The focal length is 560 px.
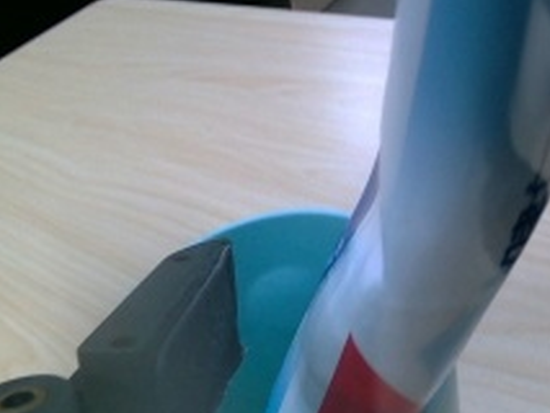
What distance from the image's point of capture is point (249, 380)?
180 millimetres

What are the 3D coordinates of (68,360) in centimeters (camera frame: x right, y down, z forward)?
(-9.8, 7.5, 28.7)

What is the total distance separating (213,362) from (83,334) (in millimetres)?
229

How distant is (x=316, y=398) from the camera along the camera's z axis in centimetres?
10.1

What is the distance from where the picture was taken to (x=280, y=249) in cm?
16.5

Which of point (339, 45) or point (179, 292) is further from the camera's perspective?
point (339, 45)

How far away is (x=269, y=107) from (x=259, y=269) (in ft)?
0.831

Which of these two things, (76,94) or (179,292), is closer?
(179,292)

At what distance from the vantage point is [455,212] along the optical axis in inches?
2.42

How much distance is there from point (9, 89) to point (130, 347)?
55.0cm

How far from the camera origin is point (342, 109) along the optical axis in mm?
377

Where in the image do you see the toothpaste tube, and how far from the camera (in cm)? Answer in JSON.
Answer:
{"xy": [473, 151], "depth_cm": 5.7}

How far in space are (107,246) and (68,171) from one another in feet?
0.327

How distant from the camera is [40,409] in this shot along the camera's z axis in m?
0.065

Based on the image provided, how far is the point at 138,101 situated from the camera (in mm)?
469

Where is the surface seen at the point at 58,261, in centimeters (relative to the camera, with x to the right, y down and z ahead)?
(-12.3, 3.3, 34.8)

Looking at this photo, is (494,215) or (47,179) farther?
(47,179)

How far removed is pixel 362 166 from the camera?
0.329 metres
